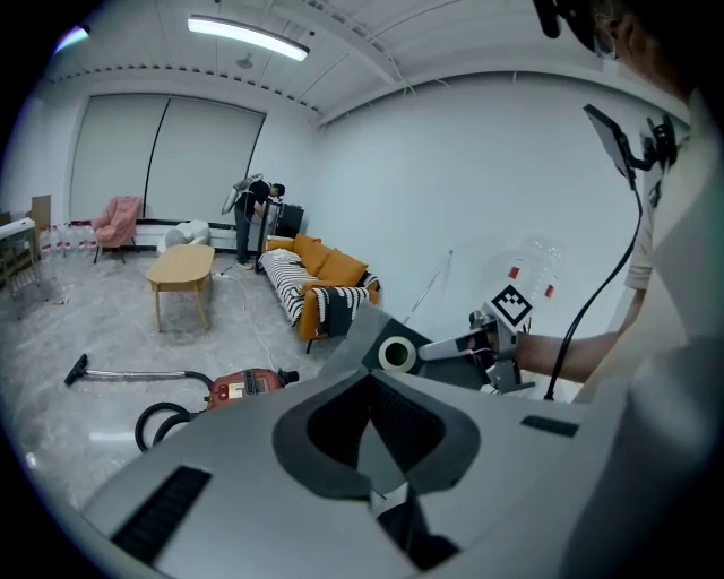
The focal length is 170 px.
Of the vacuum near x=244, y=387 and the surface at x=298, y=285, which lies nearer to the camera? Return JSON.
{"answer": "vacuum near x=244, y=387"}
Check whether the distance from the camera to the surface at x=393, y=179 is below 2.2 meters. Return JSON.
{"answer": true}
